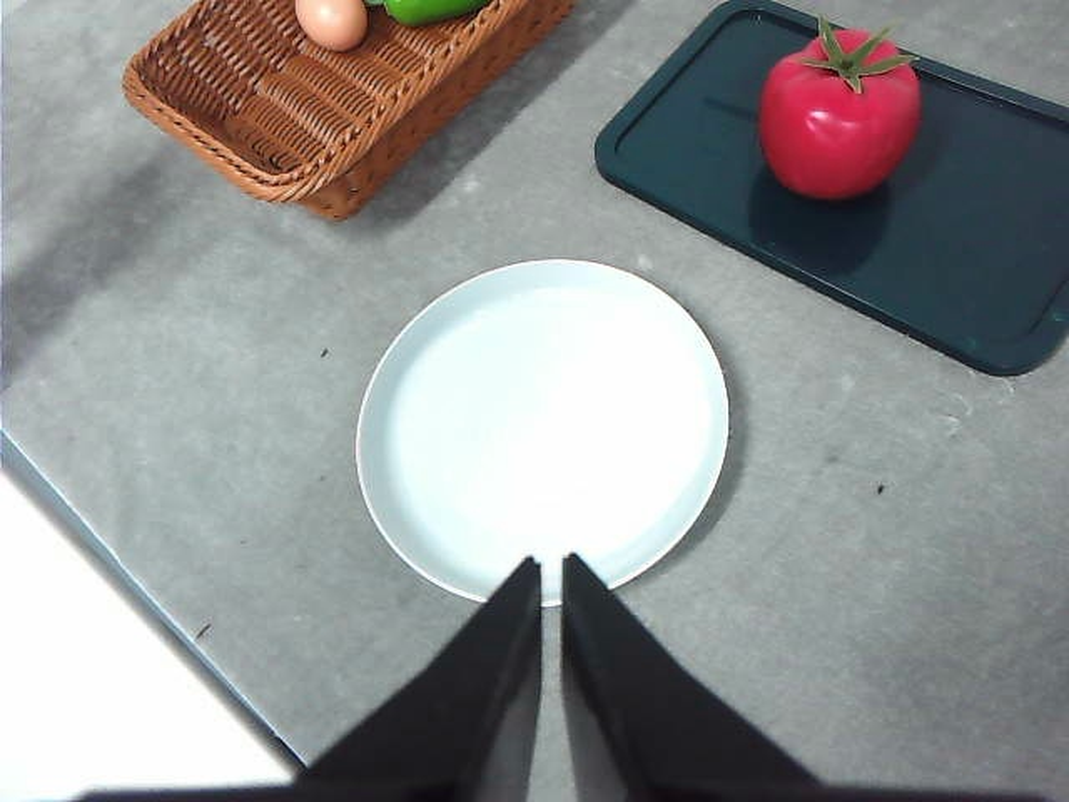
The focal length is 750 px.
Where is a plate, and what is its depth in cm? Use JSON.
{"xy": [545, 428], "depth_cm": 38.4}
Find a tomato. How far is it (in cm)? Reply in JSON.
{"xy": [837, 114], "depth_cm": 35.6}
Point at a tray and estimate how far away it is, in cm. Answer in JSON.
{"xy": [934, 233], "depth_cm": 39.2}
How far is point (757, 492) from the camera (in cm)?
35.5
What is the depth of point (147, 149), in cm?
54.0
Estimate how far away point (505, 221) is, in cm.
45.3
